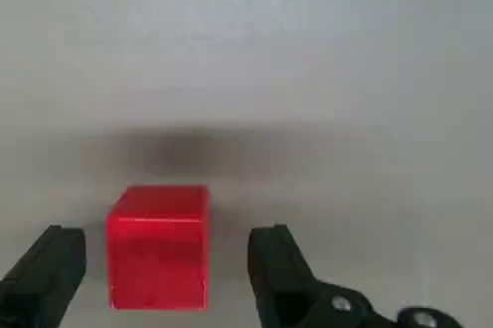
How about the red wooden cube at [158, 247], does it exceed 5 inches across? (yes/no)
No.

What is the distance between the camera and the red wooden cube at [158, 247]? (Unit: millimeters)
Its depth is about 180 millimeters.

